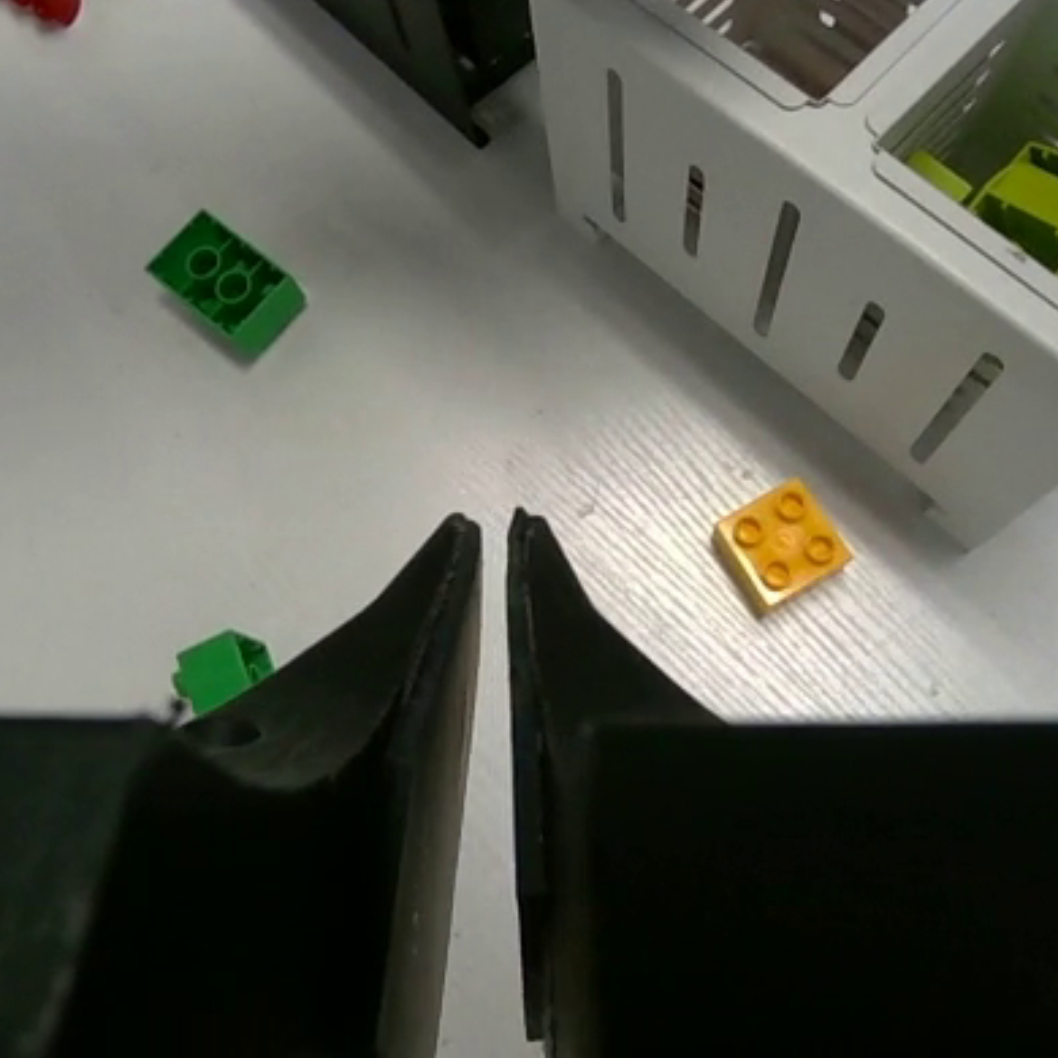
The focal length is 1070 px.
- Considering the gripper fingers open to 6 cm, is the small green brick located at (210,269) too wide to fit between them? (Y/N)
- N
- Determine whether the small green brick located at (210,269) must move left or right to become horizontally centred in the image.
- Right
